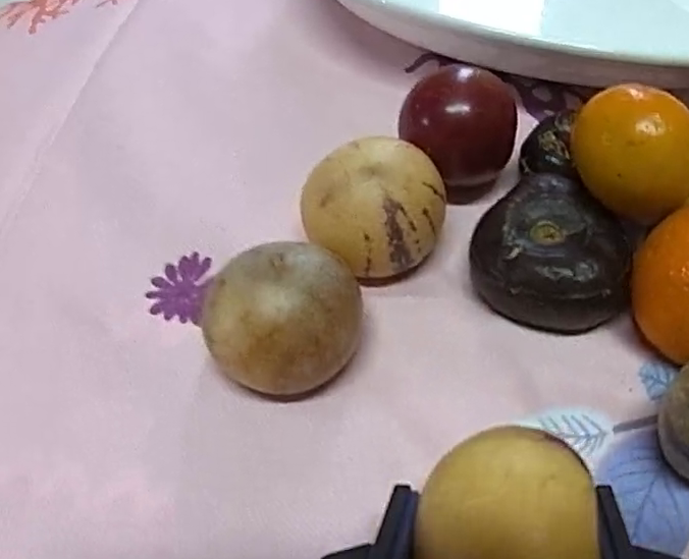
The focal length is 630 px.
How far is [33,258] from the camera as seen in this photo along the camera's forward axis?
0.658 feet

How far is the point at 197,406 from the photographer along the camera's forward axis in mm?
162

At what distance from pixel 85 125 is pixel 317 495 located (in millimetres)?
186

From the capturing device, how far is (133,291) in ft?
0.62

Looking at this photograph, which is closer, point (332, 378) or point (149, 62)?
point (332, 378)

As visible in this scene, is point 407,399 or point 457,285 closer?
point 407,399

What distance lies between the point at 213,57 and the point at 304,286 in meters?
0.17

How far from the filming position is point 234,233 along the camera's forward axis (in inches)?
7.90

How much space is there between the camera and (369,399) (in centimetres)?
16.0

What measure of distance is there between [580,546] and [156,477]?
4.20 inches

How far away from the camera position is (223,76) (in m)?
0.26

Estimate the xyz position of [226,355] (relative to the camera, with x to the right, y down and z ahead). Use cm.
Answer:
(-2.9, 1.8, 15.2)

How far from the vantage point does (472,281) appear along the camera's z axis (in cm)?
18.2

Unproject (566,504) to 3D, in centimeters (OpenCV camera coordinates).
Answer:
(3.4, 3.5, 8.9)

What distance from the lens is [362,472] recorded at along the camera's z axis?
0.15 metres

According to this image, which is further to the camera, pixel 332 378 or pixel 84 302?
pixel 84 302

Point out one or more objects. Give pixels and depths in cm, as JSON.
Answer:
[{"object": "counter", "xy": [21, 184], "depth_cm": 22.6}, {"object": "yellow fruit", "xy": [508, 552], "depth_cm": 8.6}]

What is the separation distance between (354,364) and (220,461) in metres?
0.04
